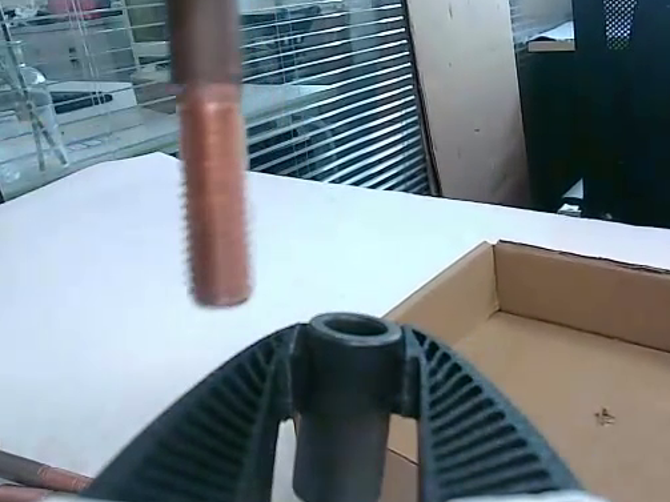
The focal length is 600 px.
Question: Work out how far point (45, 201) is from the camera's viewpoint.
Answer: Close to 22.9 inches.

Question: If you stretched a string from point (541, 458) straight to point (259, 458), how long would it be?
Answer: The distance is about 1.7 inches.

Question: Please tell me the depth of point (177, 412) as seen from the camera.
Answer: I'd say 4.0 inches.

Question: What's the depth of point (112, 493) in this frame?
Answer: It's roughly 3.4 inches from the lens.

Question: For this image, determine the depth of point (259, 458).
Answer: Close to 3.8 inches.

Question: Estimate depth: point (473, 489).
Answer: It's about 3.4 inches away.

Question: I'm wondering how far point (112, 493) is from point (585, 458).
Answer: My estimate is 7.8 inches.

Question: Distance between point (473, 489) and point (177, 412) please
Answer: Best guess: 2.0 inches.

